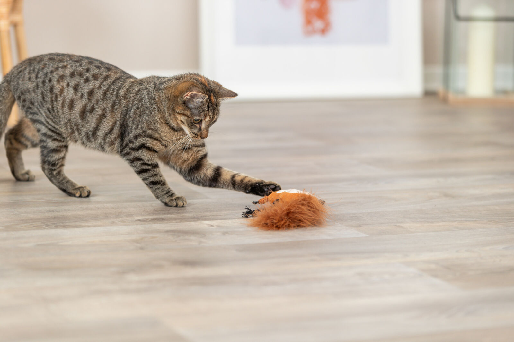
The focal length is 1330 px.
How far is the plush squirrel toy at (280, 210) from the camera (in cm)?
220.4
